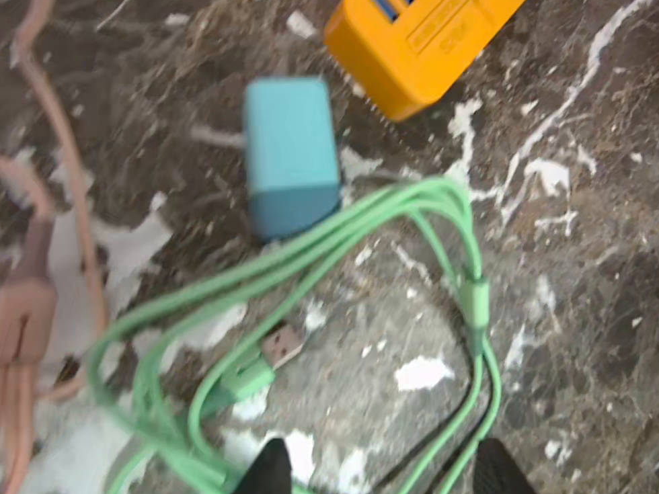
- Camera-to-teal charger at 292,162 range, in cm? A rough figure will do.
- Its depth is about 14 cm.
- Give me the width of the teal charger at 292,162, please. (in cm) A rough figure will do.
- Roughly 3 cm.
